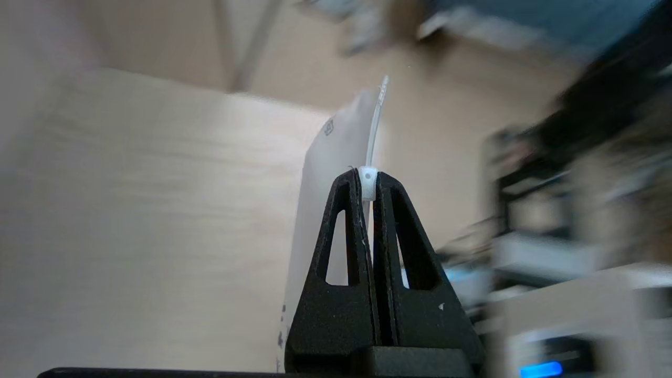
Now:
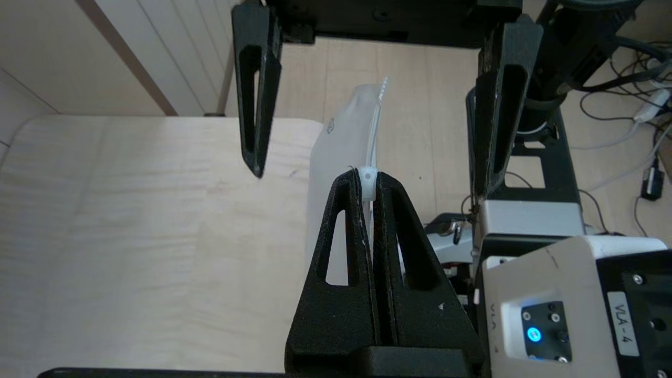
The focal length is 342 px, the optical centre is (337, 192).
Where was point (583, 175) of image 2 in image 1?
hidden
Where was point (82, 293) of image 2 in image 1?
[125, 259]
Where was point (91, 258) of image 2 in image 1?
[138, 224]
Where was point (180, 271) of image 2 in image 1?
[232, 252]
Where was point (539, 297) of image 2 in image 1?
[564, 329]
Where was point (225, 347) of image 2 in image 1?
[271, 336]
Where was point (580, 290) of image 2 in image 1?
[617, 319]
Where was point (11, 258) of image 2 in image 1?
[52, 211]
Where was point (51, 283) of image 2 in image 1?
[93, 244]
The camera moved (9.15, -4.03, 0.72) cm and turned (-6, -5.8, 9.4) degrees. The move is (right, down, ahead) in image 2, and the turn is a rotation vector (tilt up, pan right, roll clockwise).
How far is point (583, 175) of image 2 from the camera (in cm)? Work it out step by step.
In image 1: hidden, so can't triangulate
Depth by eye ≈ 121.9 cm
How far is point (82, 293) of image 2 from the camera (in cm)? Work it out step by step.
In image 1: (125, 259)
Lens distortion: small
With the camera's turn undone = (125, 259) rotated by (6, 5.8, -9.4) degrees = (183, 248)
Disparity in x = 183 - 82 = 101 px
Pixels from centre = 183 - 337 = -154 px
Depth = (focal length * move right - pixels from centre * move ahead) / disparity = (342 * 9.15 - (-154) * 0.72) / 101 = (3129.3 - (-110.88)) / 101 = 3240.18 / 101 = 32.1 cm
